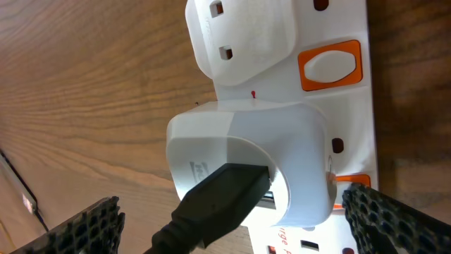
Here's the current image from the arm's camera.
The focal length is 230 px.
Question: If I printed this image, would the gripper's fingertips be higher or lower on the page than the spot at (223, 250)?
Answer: The gripper's fingertips are higher in the image.

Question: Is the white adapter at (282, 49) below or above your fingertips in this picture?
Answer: The white adapter at (282, 49) appears above the fingertips in the picture.

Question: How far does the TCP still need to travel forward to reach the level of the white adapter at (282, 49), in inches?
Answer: Approx. 0.7 in.

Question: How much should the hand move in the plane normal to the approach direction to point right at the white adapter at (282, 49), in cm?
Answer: It's 2.3 cm to the right and 6.2 cm up.

